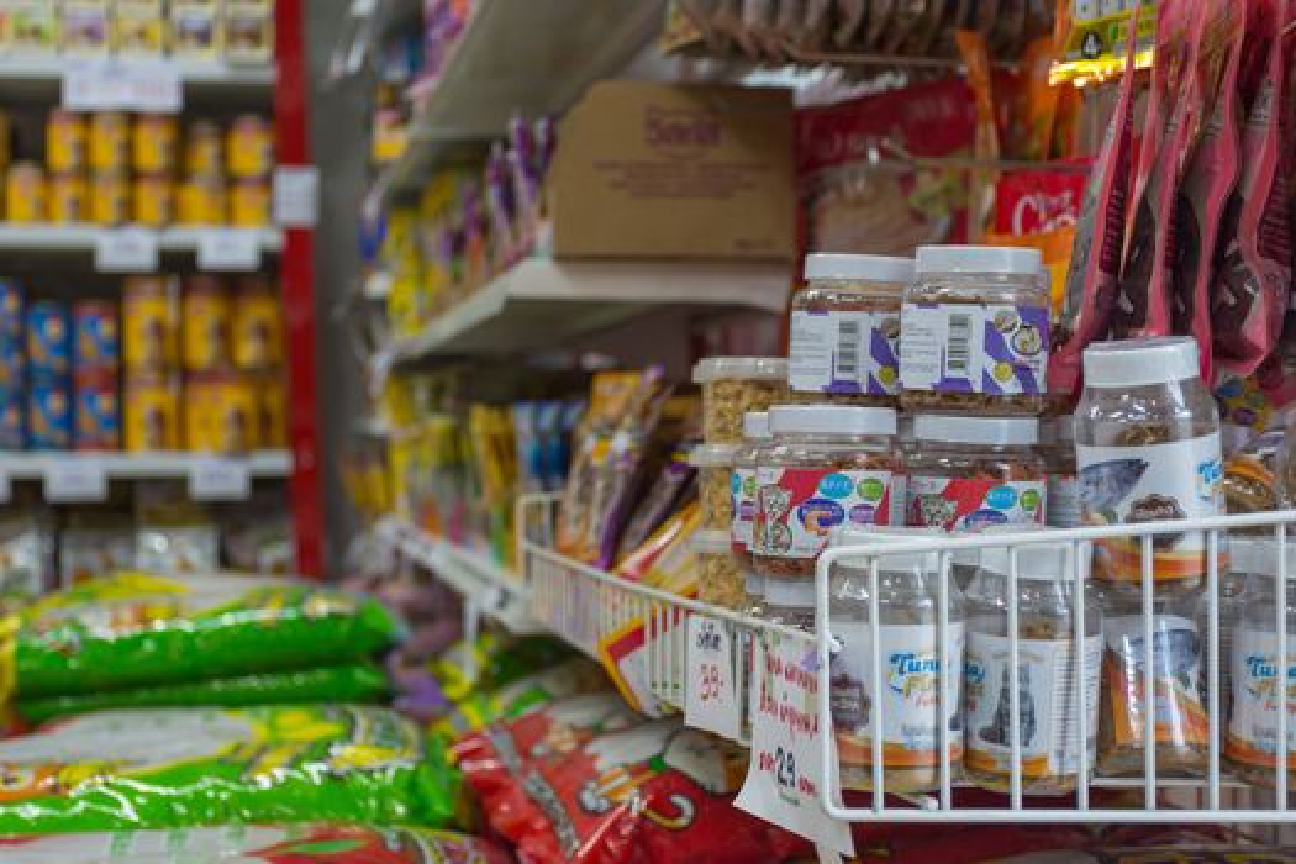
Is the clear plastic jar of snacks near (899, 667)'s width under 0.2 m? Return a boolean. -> true
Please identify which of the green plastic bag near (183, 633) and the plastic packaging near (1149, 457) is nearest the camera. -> the plastic packaging
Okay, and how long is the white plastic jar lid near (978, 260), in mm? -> approximately 72 mm
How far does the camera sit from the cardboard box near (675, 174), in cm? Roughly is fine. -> approximately 219 cm
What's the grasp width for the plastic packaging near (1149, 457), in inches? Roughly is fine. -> approximately 3 in
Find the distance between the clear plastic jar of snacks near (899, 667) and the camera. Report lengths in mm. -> approximately 1283 mm
